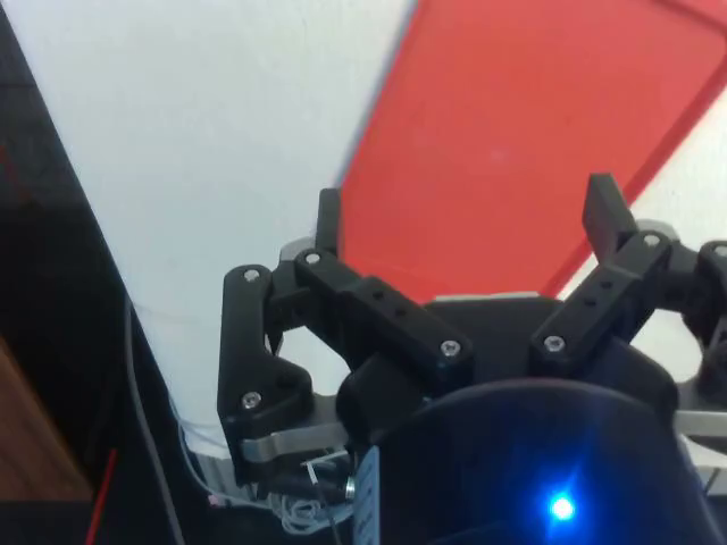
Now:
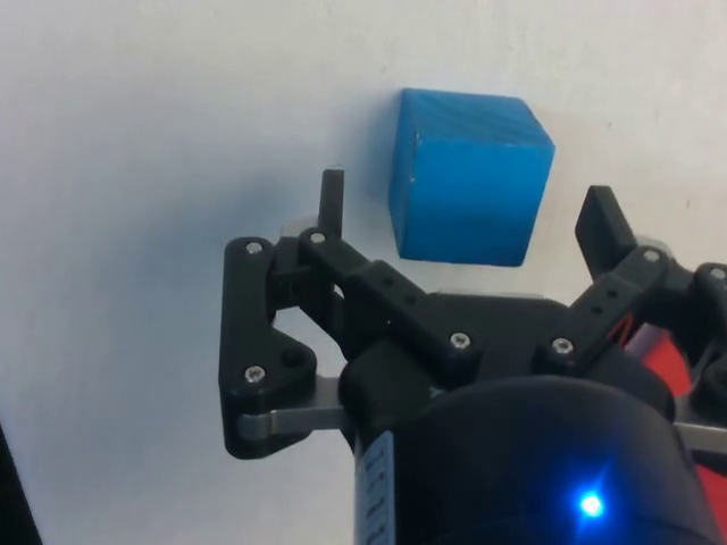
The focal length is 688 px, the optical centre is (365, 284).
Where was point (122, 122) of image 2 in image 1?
out of view
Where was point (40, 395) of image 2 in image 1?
[45, 34]
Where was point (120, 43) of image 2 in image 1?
out of view
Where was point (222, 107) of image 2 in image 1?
out of view
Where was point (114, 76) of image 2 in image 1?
out of view
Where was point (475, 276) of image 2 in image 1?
out of view
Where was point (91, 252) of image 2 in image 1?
out of view
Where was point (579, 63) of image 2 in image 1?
out of view
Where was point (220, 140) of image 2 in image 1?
out of view
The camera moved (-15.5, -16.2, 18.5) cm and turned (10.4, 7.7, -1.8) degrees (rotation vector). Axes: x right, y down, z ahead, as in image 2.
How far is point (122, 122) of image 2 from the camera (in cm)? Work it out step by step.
In image 1: out of view, so can't triangulate
Depth ≈ 27.5 cm
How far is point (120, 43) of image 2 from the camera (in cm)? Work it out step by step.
In image 1: out of view, so can't triangulate
Depth ≈ 25.9 cm
